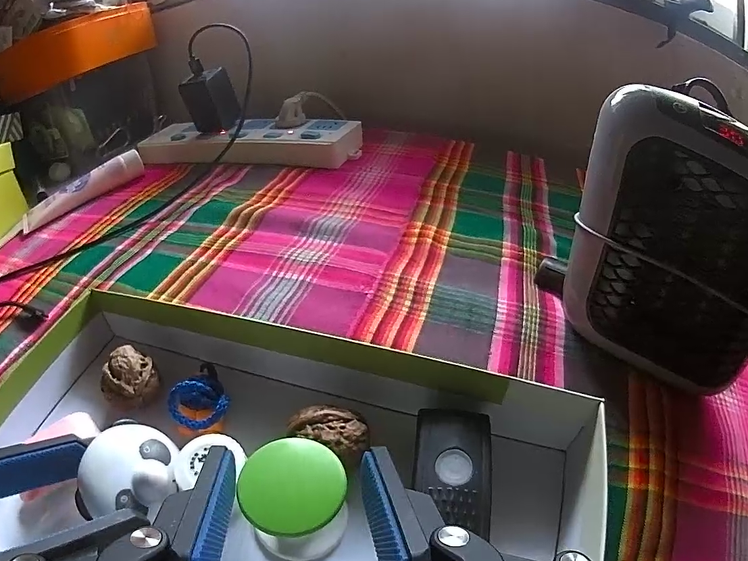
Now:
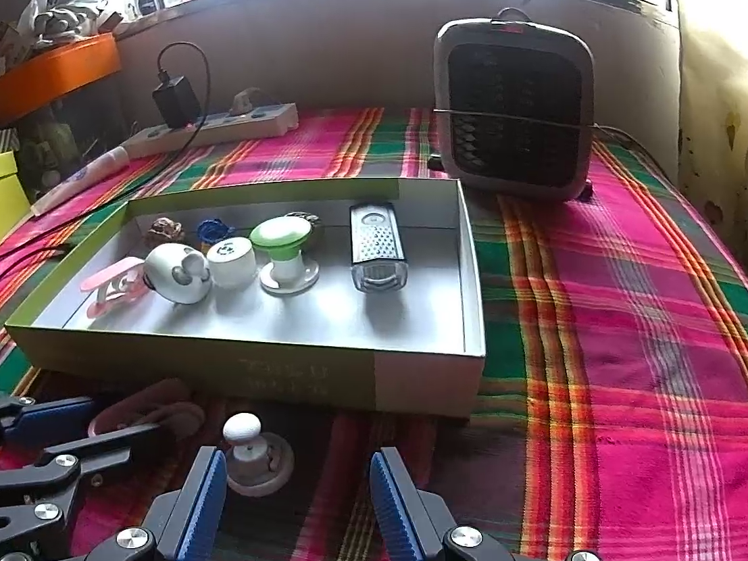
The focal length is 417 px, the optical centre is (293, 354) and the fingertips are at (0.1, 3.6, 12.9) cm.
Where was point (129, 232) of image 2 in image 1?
[93, 336]
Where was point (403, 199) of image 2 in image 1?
[506, 405]
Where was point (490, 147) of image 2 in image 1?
[645, 311]
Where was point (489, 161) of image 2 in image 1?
[636, 329]
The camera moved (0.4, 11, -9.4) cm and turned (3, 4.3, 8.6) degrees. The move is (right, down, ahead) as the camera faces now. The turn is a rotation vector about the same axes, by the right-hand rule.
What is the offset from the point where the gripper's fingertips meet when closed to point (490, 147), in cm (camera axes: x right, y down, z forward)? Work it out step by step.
Same point in image 1: (645, 311)
Lens distortion: too large to triangulate
Estimated depth ≈ 24.1 cm
Right of the camera ≈ 13.7 cm
Down from the camera ≈ -14.4 cm
Offset = (right, down, depth) - fingertips = (13.7, -14.4, 24.1) - (0.1, 3.6, 12.9) = (13.6, -18.0, 11.2) cm
If I closed now, would that point be between the fingertips? no
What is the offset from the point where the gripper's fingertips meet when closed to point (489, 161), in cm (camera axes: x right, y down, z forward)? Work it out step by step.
Same point in image 1: (636, 329)
Lens distortion: too large to triangulate
Estimated depth ≈ 24.9 cm
Right of the camera ≈ 13.9 cm
Down from the camera ≈ -13.6 cm
Offset = (right, down, depth) - fingertips = (13.9, -13.6, 24.9) - (0.1, 3.6, 12.9) = (13.8, -17.2, 12.0) cm
If I closed now, would that point be between the fingertips? no
